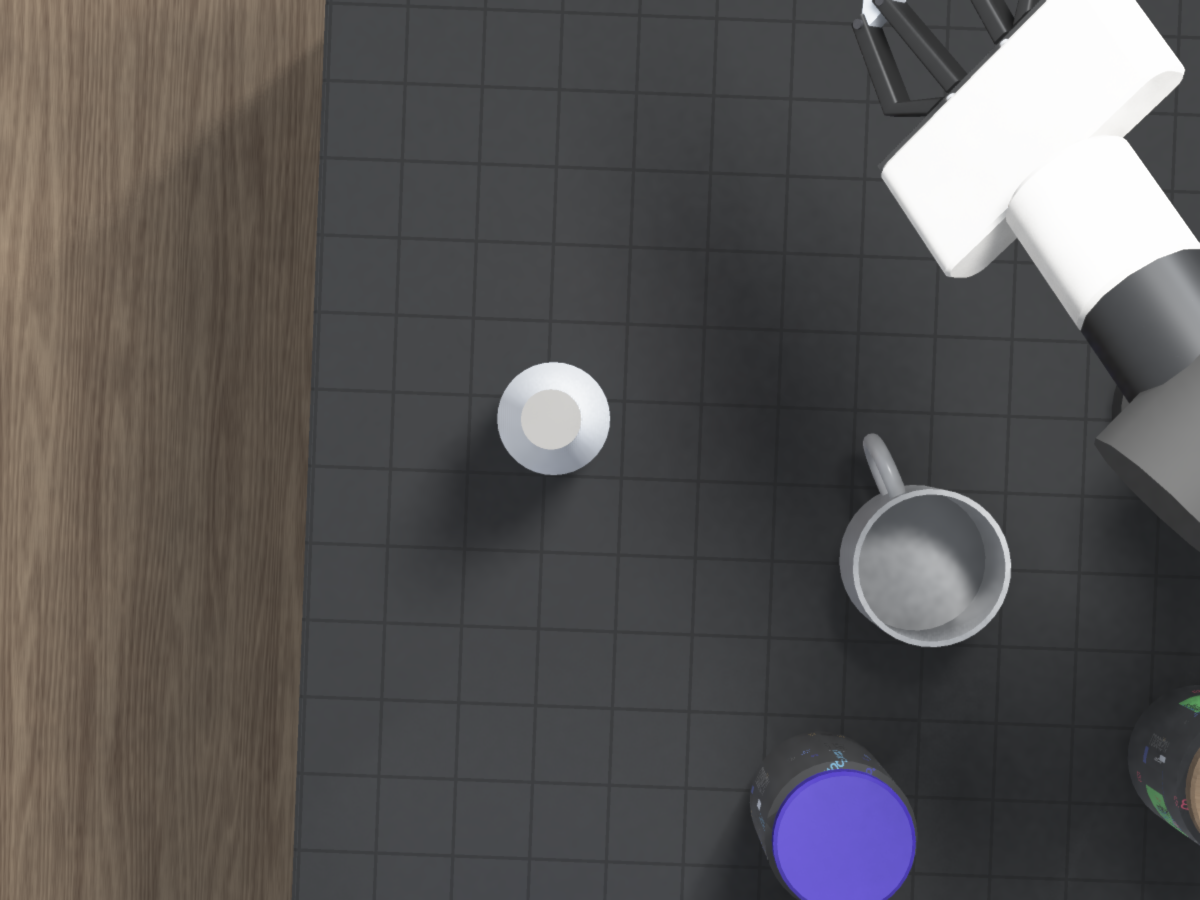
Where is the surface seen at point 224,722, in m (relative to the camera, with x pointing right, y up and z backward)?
(-0.346, -0.251, -2.379)

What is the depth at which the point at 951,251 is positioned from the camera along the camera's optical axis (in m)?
1.102

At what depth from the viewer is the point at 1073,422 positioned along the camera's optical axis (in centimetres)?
151.6

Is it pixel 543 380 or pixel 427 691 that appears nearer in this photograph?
pixel 543 380

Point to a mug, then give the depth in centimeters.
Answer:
(922, 559), 151.3 centimeters

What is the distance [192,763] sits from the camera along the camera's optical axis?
238.0 centimetres

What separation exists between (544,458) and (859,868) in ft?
0.897

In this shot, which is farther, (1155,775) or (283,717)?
(283,717)

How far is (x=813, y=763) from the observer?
4.569 ft

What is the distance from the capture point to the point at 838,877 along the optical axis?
1366 mm

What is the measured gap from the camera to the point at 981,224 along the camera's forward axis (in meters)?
1.092

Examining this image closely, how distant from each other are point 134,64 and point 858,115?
1.046 meters

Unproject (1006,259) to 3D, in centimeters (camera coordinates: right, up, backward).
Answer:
(23.8, 11.2, -151.4)

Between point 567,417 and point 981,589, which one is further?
point 981,589

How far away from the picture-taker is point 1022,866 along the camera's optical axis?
4.986ft

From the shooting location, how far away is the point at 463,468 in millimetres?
1515

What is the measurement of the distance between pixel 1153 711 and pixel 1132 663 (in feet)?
0.116

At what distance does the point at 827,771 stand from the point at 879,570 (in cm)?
17.6
